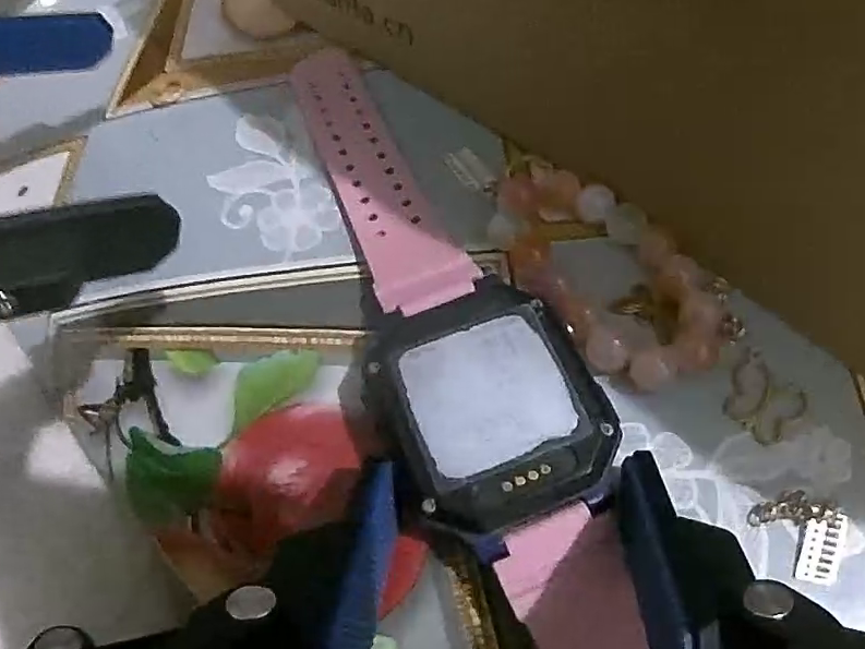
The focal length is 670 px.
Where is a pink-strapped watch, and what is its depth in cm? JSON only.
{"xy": [487, 408], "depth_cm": 10.5}
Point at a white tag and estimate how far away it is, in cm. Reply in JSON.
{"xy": [811, 532], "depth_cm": 10.3}
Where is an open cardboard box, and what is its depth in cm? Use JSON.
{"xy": [770, 32], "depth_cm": 8.3}
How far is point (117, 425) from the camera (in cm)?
11.8
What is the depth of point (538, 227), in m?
0.138
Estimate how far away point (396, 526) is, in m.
0.105
